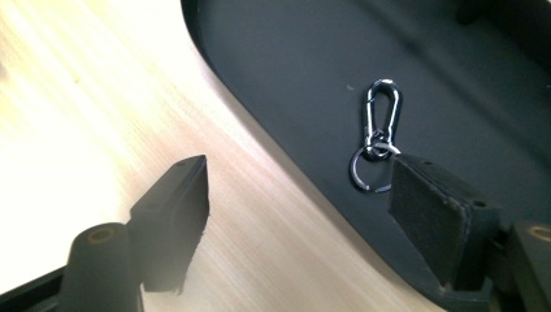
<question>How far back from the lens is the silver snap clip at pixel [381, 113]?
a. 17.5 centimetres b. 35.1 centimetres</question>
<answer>a</answer>
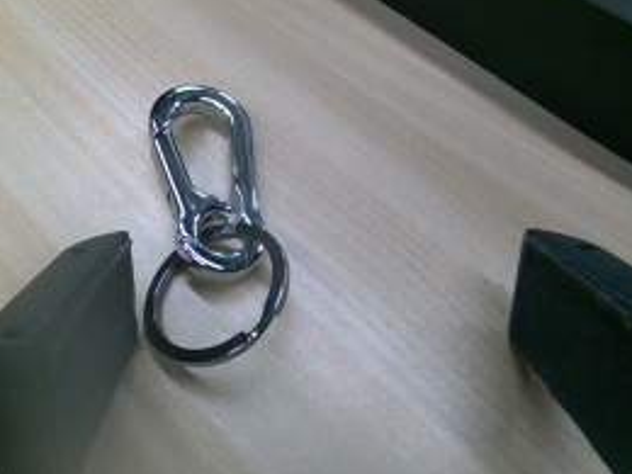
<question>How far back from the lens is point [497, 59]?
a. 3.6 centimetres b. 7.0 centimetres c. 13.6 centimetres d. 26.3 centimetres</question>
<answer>c</answer>
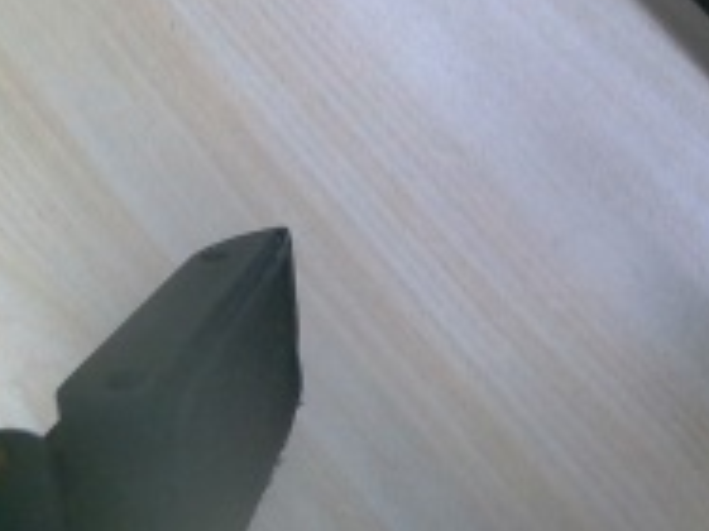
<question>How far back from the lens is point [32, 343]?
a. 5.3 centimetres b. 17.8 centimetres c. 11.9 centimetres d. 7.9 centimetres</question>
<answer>b</answer>
